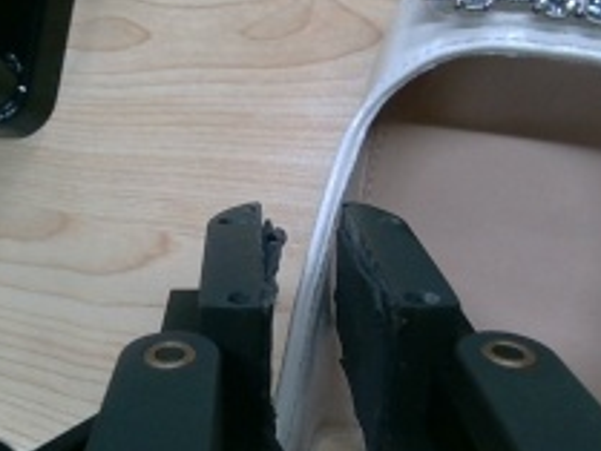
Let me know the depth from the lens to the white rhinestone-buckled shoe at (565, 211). Estimated at 5.2 inches.
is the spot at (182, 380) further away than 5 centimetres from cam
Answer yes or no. yes
